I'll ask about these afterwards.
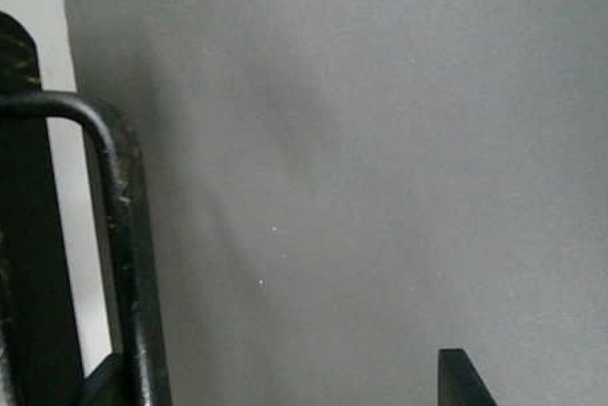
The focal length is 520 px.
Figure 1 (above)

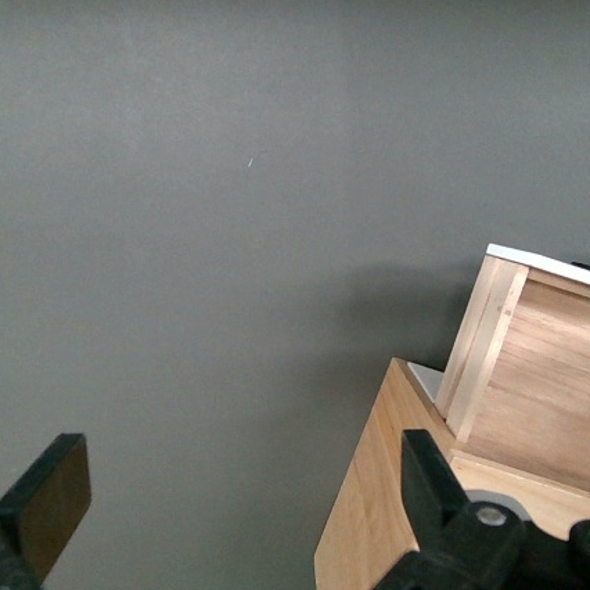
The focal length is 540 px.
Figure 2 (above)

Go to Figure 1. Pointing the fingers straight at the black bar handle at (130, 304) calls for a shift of 1.5 inches left and 1.4 inches up.
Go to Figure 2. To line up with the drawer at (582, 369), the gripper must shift right.
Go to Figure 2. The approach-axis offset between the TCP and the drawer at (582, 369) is 11.1 inches.
